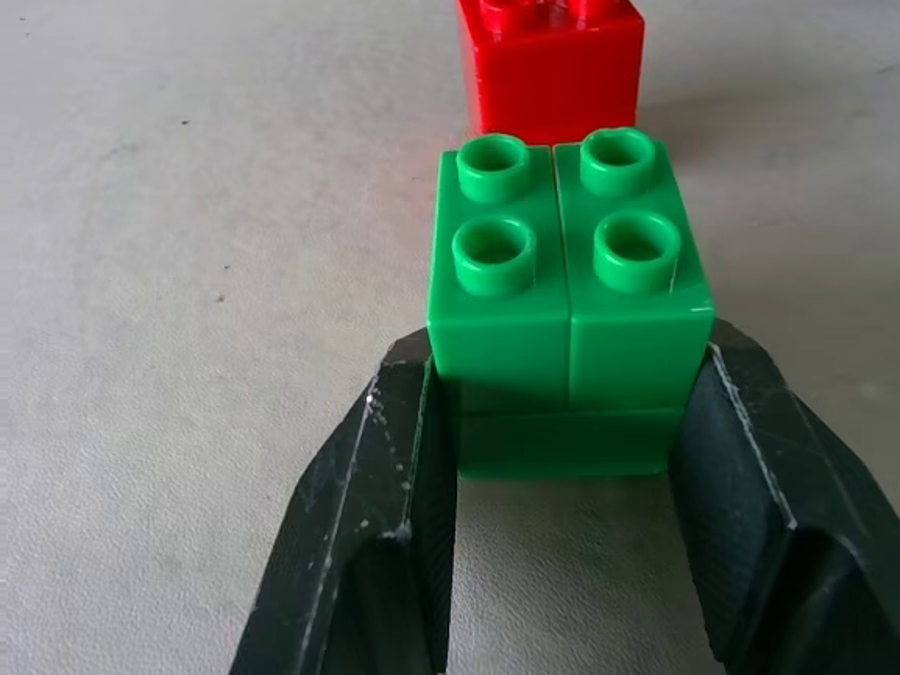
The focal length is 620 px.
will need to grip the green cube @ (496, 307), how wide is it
0.016m.
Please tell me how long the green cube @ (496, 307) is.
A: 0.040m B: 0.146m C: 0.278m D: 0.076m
A
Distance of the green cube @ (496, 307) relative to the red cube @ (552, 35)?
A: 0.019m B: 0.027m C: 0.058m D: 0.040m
C
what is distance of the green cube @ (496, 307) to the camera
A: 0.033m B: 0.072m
B
